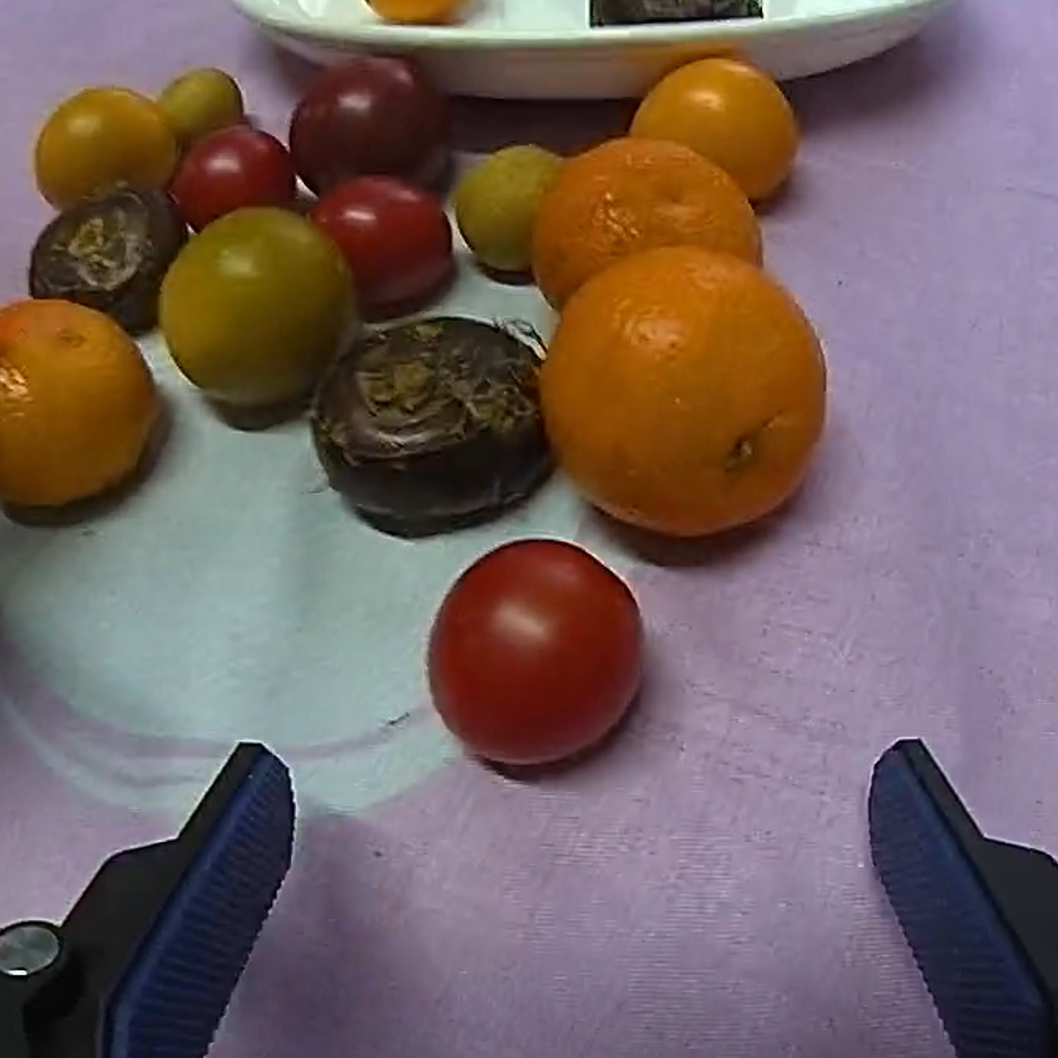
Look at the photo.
Input: Estimate the width of the tomato located at (534,650): is it below 0.01 m?
(A) No (B) Yes
Output: (A)
Input: compared to the tomato located at (534,650), is the plate located at (894,28) closer to or farther from the camera?
(A) farther (B) closer
Output: (A)
Input: Picture-wise, is the tomato located at (534,650) up or down from the plate located at (894,28)?
(A) up (B) down
Output: (B)
Input: Compared with the tomato located at (534,650), which side is the plate located at (894,28) on in the image, left or right?
(A) left (B) right
Output: (B)
